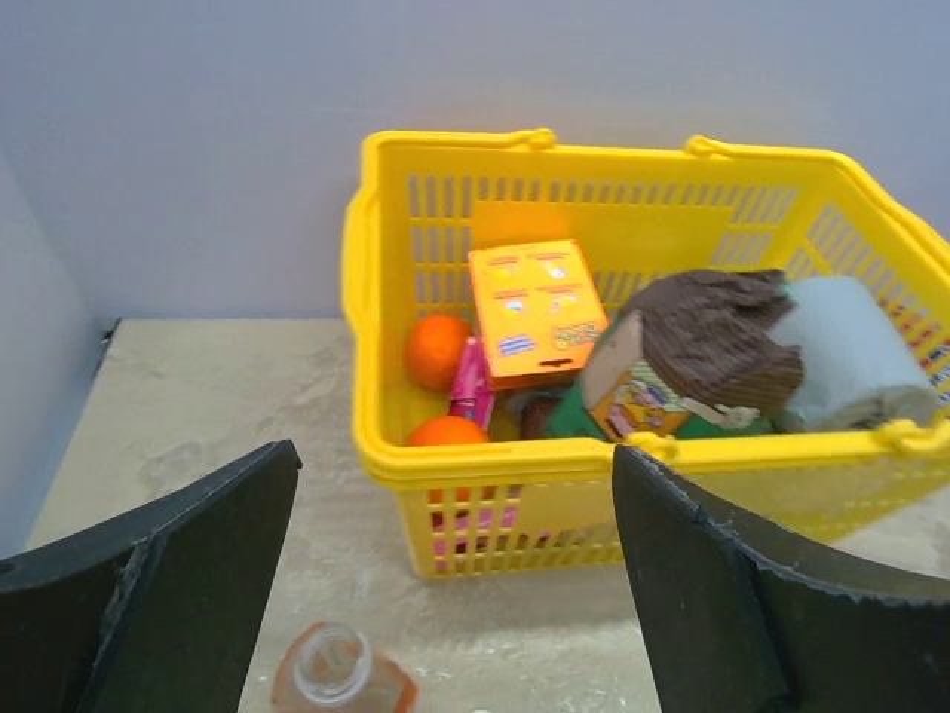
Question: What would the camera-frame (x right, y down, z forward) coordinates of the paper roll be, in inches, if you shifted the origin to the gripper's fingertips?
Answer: 10.7, -0.4, 9.7

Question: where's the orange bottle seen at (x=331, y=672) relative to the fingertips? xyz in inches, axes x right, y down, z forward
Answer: -2.2, 4.1, 3.5

